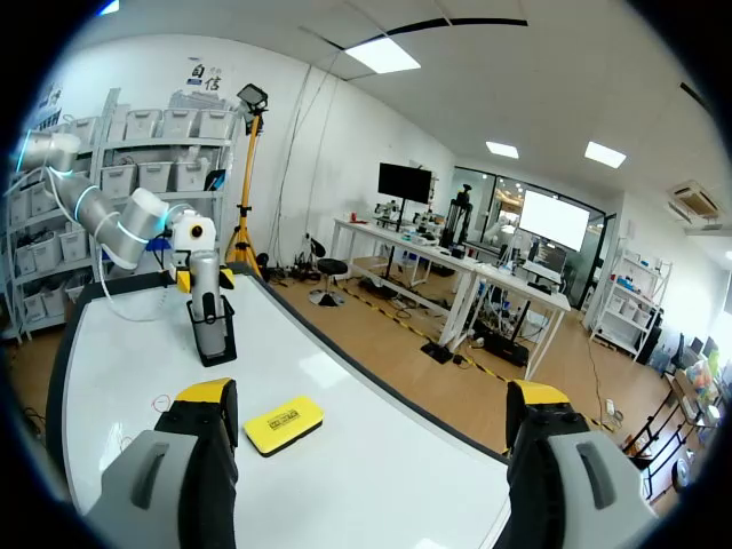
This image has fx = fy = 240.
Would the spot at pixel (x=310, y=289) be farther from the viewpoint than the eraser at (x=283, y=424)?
Yes.
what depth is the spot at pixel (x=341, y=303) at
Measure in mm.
Roughly 2372 millimetres.
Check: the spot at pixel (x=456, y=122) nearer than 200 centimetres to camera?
No.
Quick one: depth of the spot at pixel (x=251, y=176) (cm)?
The spot at pixel (x=251, y=176) sits about 214.3 centimetres away.
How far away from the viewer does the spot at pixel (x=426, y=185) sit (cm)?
It's about 229.8 centimetres away.
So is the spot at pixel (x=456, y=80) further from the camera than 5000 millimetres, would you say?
No.
